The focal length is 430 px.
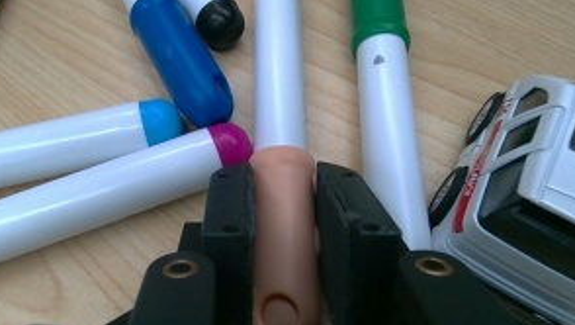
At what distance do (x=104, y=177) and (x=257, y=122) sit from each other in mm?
41

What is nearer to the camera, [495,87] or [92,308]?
[92,308]

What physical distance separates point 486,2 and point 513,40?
0.059ft

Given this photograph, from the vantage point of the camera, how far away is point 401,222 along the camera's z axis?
0.099 meters

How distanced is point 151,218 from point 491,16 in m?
0.133

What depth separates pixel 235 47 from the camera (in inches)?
5.53

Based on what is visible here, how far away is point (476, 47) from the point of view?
0.148m

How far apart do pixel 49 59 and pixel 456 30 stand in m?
0.137

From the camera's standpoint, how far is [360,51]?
5.06 inches

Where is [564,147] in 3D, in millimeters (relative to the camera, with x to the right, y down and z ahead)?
(53, -3, 87)

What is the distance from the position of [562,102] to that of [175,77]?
9.1 centimetres

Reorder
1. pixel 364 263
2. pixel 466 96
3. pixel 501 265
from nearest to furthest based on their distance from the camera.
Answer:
pixel 364 263 → pixel 501 265 → pixel 466 96

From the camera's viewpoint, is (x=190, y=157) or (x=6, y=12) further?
(x=6, y=12)

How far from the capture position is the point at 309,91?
0.444ft

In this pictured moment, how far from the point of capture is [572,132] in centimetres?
8.9

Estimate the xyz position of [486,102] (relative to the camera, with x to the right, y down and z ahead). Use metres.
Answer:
(0.058, -0.018, 0.131)

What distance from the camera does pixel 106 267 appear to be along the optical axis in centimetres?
10.6

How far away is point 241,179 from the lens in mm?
83

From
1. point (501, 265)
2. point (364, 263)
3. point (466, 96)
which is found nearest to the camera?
point (364, 263)

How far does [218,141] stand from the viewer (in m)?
0.094

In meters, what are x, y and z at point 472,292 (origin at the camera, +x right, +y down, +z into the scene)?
(0.026, 0.019, 0.063)

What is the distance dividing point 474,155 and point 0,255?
0.394 feet

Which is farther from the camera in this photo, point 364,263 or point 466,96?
point 466,96
